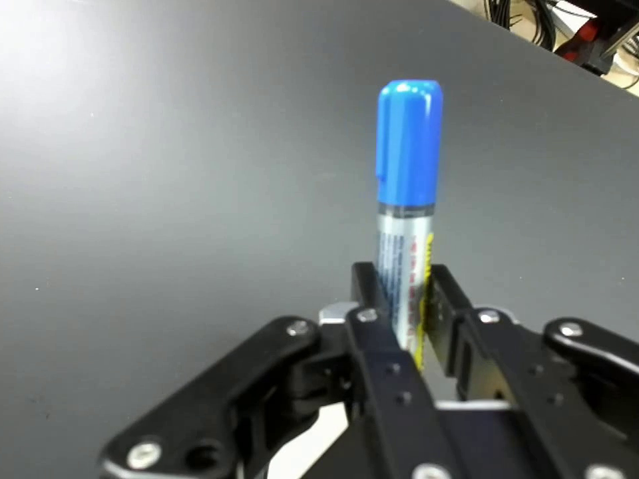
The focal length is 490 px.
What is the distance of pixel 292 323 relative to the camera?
121mm

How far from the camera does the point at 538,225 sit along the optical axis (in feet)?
1.202

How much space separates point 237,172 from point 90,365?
0.537ft

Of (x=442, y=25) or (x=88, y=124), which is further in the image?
(x=442, y=25)

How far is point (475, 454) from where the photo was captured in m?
0.084

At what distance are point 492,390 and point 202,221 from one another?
0.890 ft

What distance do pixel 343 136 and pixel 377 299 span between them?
247mm

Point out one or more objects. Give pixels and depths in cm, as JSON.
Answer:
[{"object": "marker", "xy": [407, 227], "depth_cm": 15.1}, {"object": "blue cap", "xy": [411, 142], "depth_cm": 14.5}]

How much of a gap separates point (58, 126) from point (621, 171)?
1.395 feet

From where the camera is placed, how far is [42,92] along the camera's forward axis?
0.358 meters

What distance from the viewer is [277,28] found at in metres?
0.384

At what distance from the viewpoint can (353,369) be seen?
0.356 ft

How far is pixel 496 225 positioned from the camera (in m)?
0.364

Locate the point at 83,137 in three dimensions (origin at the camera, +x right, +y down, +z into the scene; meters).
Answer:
(-0.171, -0.074, 0.353)

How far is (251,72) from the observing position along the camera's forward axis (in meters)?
0.375

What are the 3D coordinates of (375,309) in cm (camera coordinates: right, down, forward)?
(1.5, 1.9, 13.2)

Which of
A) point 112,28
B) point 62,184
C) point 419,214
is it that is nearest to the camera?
point 419,214

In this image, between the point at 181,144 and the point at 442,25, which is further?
the point at 442,25
